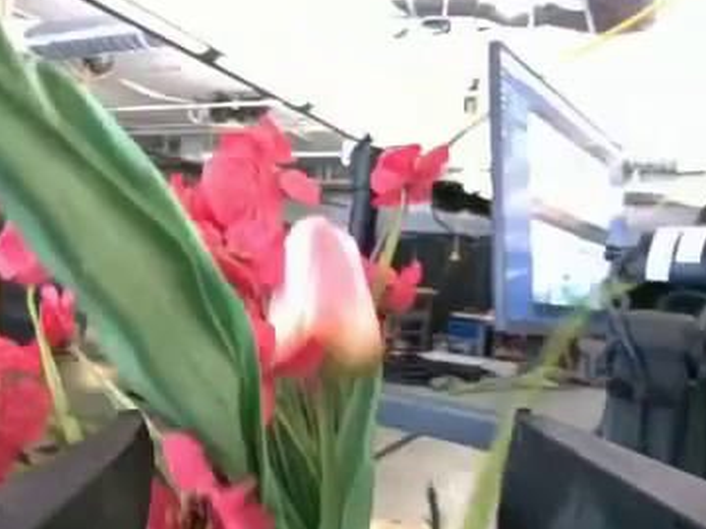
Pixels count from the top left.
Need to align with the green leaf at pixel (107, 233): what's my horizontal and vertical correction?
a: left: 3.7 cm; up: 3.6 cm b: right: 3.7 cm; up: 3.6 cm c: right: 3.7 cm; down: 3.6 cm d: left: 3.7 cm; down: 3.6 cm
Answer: a
